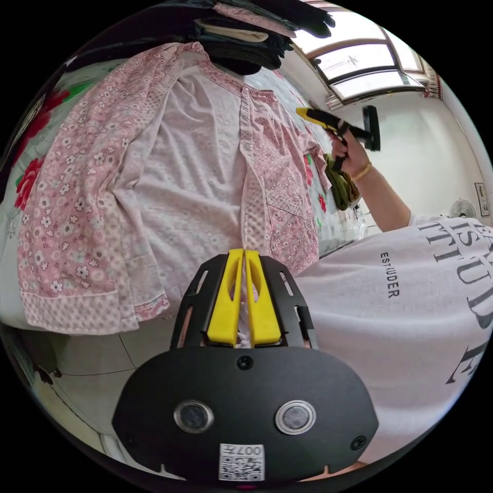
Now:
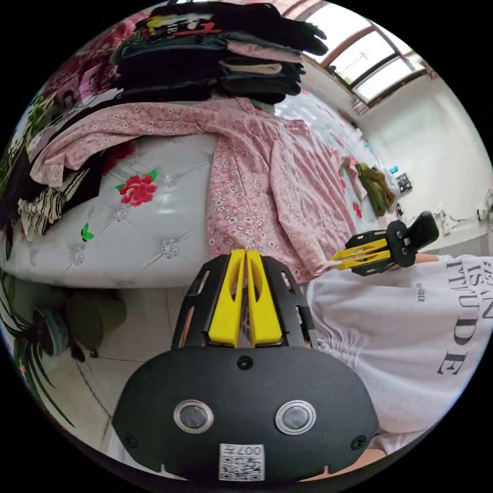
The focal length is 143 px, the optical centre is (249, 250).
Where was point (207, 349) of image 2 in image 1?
on the gripper
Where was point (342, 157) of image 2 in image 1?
[310, 142]
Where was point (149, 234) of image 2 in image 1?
out of view
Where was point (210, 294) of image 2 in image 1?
on the gripper
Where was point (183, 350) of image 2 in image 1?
on the gripper
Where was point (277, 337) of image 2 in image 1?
on the gripper
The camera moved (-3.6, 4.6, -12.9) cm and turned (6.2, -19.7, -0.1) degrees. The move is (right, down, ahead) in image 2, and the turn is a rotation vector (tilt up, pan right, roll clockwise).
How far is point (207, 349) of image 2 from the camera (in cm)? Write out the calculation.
Same point in image 1: it moves with the camera, so can't triangulate
Depth by eye ≈ 4.9 cm
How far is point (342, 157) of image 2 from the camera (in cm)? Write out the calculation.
Same point in image 1: (310, 142)
Lens distortion: too large to triangulate
Depth by eye ≈ 58.1 cm
